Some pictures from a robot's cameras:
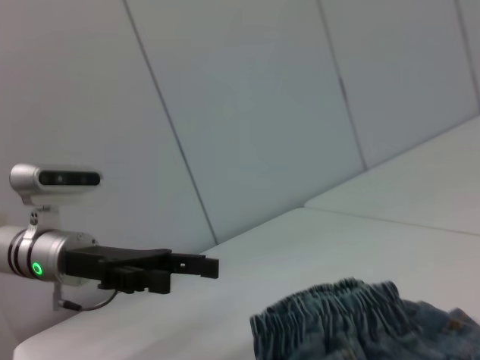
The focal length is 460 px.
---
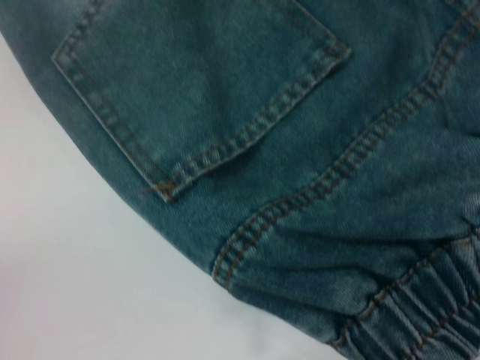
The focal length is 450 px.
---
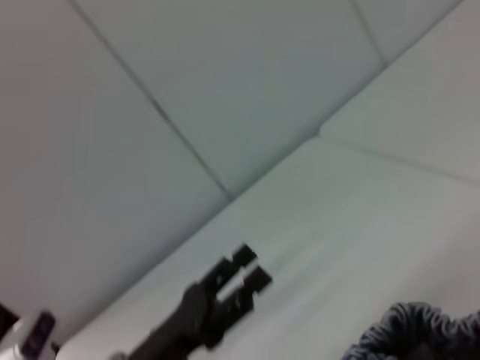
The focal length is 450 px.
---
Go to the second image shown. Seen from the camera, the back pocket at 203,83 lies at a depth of 23.2 cm.
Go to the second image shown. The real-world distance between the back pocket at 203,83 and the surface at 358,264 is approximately 11.6 cm.
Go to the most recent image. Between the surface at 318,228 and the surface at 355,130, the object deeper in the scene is the surface at 355,130.
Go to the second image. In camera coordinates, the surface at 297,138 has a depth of 22.0 cm.
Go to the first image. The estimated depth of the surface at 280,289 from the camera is 63.8 cm.
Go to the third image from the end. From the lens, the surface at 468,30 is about 106.9 cm away.
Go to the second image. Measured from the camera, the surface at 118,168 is 23.0 cm away.
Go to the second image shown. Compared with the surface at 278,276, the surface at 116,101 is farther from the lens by 3.7 cm.
